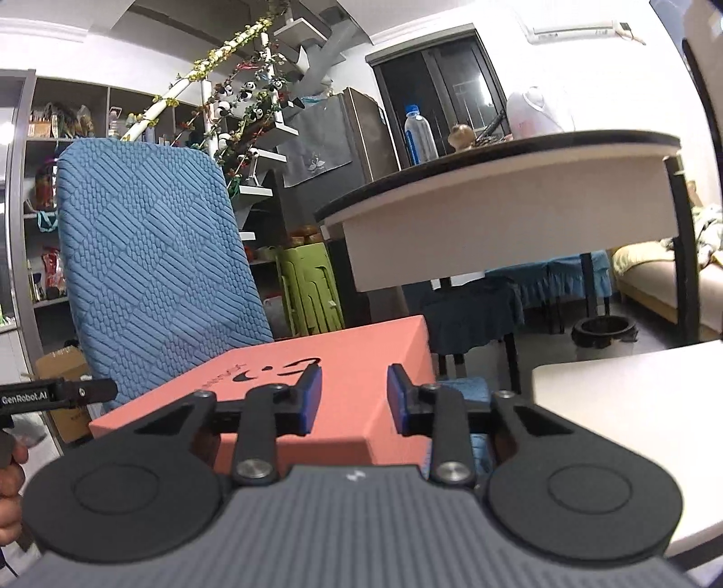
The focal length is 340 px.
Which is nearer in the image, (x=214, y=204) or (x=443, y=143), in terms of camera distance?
(x=214, y=204)

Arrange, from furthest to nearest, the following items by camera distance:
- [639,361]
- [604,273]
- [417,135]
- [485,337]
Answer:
[604,273], [485,337], [417,135], [639,361]

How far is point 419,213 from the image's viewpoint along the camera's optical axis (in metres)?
0.591

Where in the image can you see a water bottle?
(420, 136)

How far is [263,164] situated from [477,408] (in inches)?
71.92

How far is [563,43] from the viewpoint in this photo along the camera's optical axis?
158.5 centimetres

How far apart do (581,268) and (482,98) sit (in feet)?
4.872

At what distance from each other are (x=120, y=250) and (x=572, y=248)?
0.717m

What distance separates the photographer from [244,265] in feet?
1.987

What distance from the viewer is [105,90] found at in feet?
4.346

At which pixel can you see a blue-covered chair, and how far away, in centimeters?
(149, 253), 43.7 centimeters

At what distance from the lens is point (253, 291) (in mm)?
609

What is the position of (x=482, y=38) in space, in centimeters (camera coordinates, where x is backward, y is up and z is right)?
(-186.1, 191.0, 97.2)

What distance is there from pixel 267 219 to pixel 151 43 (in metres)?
1.707

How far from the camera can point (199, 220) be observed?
54.0 centimetres

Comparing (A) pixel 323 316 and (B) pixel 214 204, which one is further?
(A) pixel 323 316

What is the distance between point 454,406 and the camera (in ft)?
0.279

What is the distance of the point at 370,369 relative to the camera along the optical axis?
0.927 feet

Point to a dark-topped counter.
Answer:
(497, 181)

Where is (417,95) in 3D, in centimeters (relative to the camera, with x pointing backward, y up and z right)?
(-226.3, 152.8, 50.1)
